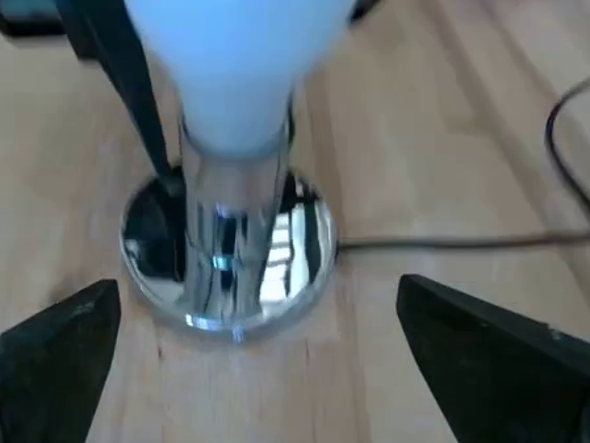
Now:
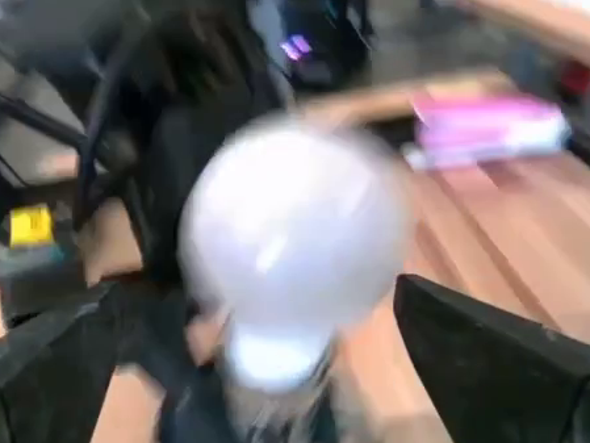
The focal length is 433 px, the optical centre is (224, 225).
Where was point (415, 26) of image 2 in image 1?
out of view
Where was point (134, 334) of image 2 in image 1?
moved
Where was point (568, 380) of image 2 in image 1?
on the gripper
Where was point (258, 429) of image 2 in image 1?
moved
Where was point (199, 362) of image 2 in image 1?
moved
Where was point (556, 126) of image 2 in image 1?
out of view
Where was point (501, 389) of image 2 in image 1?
on the gripper
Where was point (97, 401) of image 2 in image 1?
on the gripper
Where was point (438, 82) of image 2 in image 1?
out of view
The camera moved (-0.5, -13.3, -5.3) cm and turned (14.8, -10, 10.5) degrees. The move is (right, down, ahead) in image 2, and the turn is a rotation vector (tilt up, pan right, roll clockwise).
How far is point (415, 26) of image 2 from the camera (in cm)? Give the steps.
Same point in image 1: out of view, so can't triangulate
Depth by eye ≈ 257.4 cm
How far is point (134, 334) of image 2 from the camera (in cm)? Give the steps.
Same point in image 1: it moved, so can't triangulate
Depth by eye ≈ 17.4 cm
